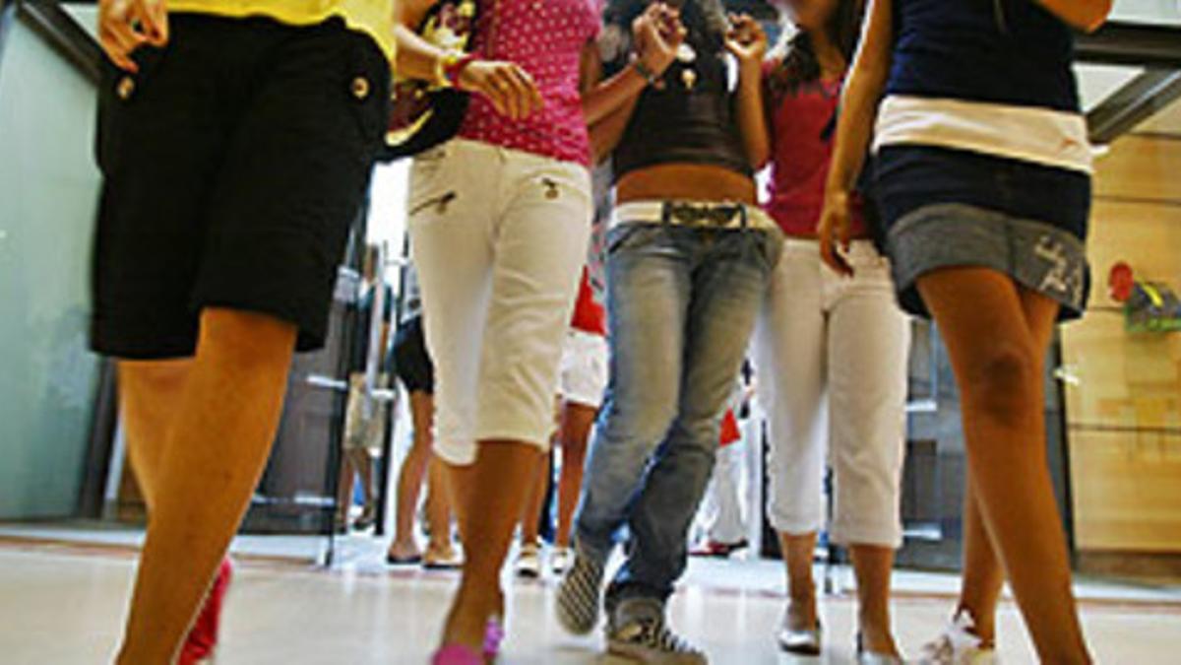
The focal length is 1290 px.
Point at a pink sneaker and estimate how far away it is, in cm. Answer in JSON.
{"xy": [208, 620], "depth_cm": 222.7}
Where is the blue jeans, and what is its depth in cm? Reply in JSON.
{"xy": [667, 387], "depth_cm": 279.2}
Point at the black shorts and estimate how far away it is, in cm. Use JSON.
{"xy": [230, 177], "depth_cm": 195.7}
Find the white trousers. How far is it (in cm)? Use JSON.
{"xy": [496, 287], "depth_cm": 252.3}
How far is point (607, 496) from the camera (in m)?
2.864
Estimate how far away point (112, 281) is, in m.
2.015
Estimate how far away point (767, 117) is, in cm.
323.4
